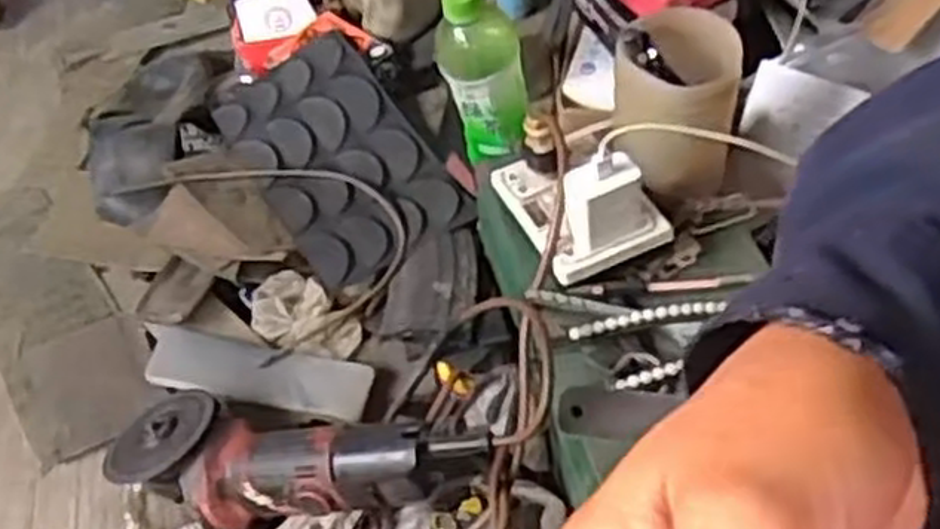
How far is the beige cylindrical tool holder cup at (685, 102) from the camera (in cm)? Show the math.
Edge pixels: (684, 6), (664, 198)
Real size ≈ 13.7 cm
Size in the image = √((684 - 664)² + (198 - 6)²) = 193 px
Focal length ≈ 1070 px
Depth = focal length · real size / size in the image = 1070 · 13.7 / 193 = 76.0 cm
